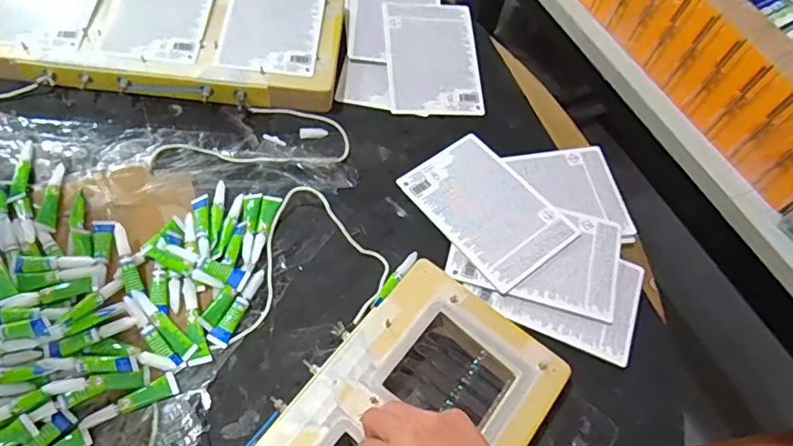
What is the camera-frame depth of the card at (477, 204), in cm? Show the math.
Opposite edges: (435, 155), (540, 267)
Actual size across the line of sight ≈ 16.6 cm
Size in the image = sqrt((540 - 435)^2 + (267 - 155)^2) = 154 px
Focal length ≈ 530 px
Distance from the camera = focal length * actual size / size in the image = 530 * 16.6 / 154 = 57.1 cm
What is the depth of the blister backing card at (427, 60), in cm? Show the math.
Opposite edges: (427, 4), (427, 116)
Actual size across the line of sight ≈ 14.2 cm
Size in the image = 116 - 4 = 112 px
Distance from the camera = focal length * actual size / size in the image = 530 * 14.2 / 112 = 67.2 cm
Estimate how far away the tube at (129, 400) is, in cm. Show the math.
Opposite edges: (79, 428), (176, 380)
Actual size across the line of sight ≈ 9.4 cm
Size in the image = sqrt((176 - 79)^2 + (428 - 380)^2) = 108 px
Distance from the camera = focal length * actual size / size in the image = 530 * 9.4 / 108 = 46.1 cm
